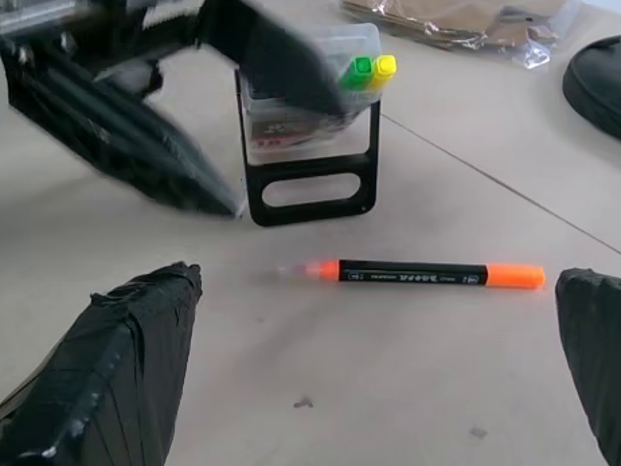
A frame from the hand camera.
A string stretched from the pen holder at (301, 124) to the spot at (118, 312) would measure 211 mm.
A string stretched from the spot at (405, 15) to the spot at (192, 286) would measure 455 mm.
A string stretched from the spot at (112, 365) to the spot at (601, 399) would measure 73 mm.
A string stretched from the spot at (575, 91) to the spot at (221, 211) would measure 336 mm.
